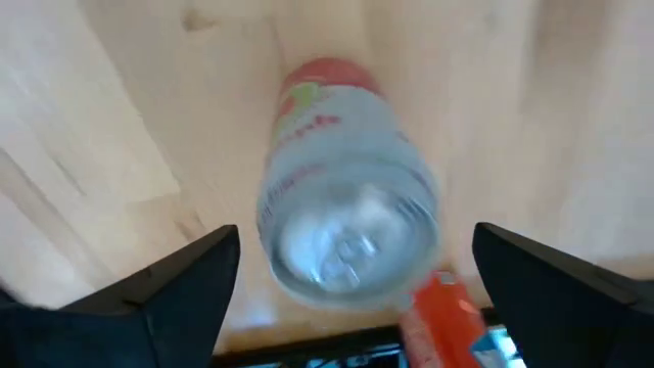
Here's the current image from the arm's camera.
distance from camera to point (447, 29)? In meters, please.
0.186

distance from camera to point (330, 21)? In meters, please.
0.182

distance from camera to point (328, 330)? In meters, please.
0.350

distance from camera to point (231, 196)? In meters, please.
0.246

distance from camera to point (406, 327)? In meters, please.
0.309

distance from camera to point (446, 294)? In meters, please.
0.272

